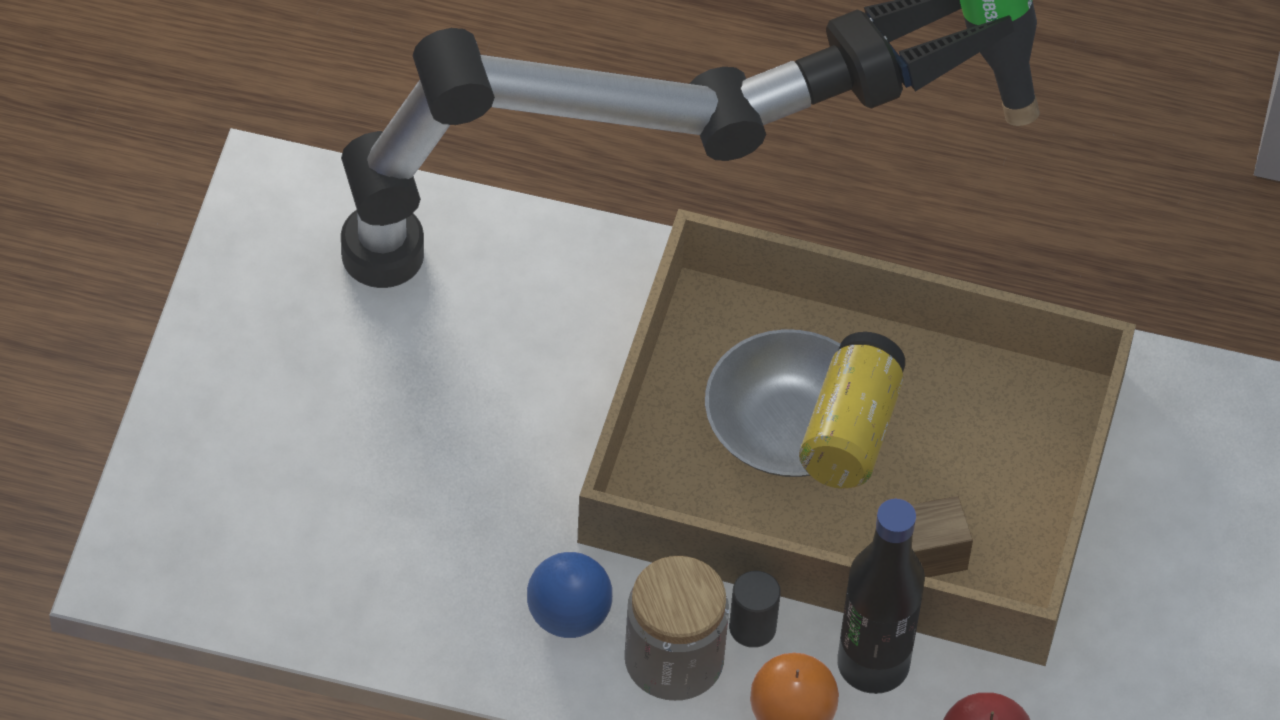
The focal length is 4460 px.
the bowl how wide
Give it in meters. A rough figure will do. About 0.1 m, judging by the image.
Tell me if the jar at column 676, row 628 would slide into a 0.1 m opening without touching the sides. Yes or no? Yes.
